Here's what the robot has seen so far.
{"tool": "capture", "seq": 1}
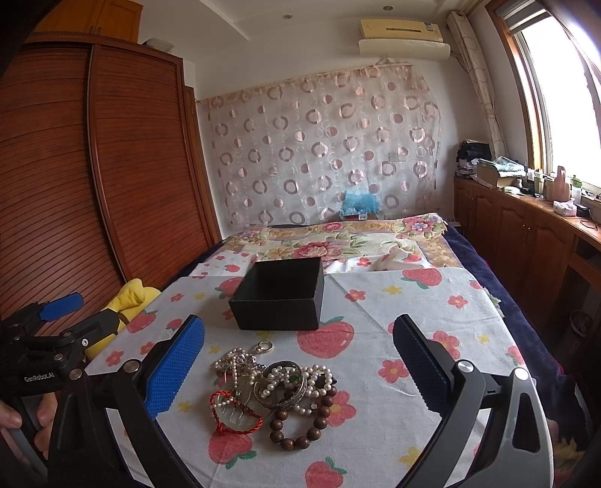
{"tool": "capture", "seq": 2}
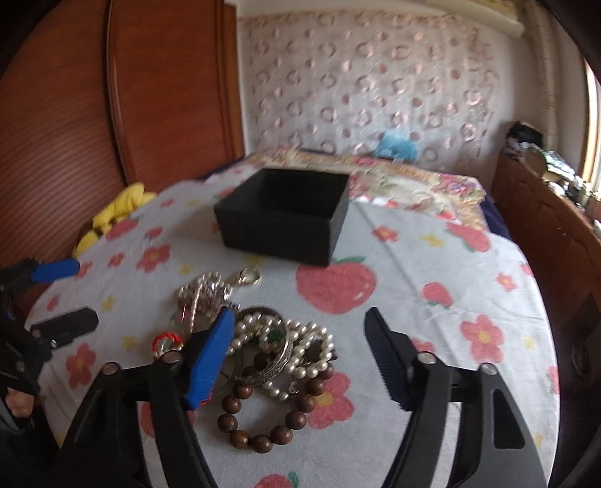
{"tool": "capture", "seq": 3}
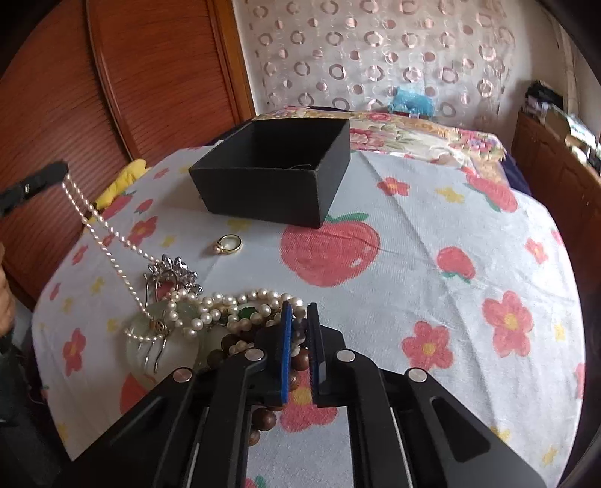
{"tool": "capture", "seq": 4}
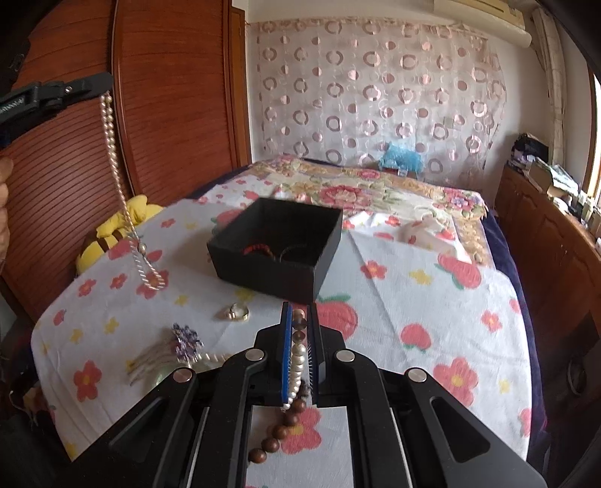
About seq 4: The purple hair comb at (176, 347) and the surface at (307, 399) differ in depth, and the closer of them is the surface at (307, 399).
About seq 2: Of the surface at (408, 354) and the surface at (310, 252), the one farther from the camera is the surface at (310, 252).
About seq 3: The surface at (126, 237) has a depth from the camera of 0.240 m.
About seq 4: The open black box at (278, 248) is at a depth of 0.321 m.
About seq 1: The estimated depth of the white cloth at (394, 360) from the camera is 0.241 m.
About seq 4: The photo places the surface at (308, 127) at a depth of 1.935 m.
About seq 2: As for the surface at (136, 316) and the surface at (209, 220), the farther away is the surface at (209, 220).
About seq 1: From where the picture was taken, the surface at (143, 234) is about 0.932 m away.
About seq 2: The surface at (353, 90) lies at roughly 1.583 m from the camera.
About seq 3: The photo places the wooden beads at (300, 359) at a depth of 0.111 m.
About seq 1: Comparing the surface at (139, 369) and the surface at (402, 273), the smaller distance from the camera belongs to the surface at (139, 369).
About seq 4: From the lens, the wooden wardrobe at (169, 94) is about 0.739 m away.
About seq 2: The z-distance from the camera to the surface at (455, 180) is 1.071 m.
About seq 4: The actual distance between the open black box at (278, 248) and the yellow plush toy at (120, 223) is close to 0.569 m.
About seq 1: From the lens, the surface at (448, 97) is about 1.475 m away.
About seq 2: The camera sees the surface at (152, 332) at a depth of 0.176 m.
